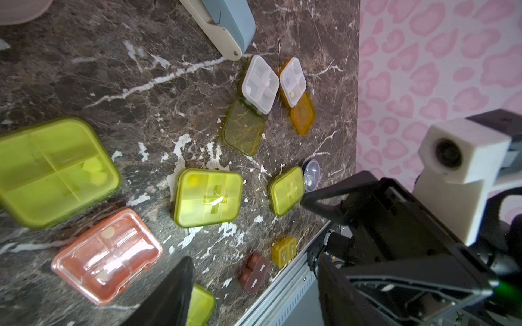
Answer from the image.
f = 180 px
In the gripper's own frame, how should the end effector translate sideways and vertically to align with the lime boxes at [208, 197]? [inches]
The alignment correction needed for the lime boxes at [208, 197] in the end effector's frame is 2.4 inches to the left and 2.3 inches down.
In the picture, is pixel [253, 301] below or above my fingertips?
Pixel [253, 301] appears below the fingertips in the picture.
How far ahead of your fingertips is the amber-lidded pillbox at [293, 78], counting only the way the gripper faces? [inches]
12.0 inches from the fingertips.
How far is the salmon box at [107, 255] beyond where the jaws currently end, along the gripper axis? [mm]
Approx. 56 millimetres.
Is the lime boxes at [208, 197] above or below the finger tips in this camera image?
In the camera image, the lime boxes at [208, 197] is above the finger tips.
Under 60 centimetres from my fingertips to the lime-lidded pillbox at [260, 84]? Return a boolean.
True
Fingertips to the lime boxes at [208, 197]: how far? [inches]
6.1 inches, roughly.
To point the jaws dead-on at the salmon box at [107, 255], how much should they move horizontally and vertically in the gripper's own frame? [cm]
Move the gripper 14.1 centimetres to the left and 6.6 centimetres down.
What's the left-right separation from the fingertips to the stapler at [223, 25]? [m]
0.037 metres to the left, more or less.
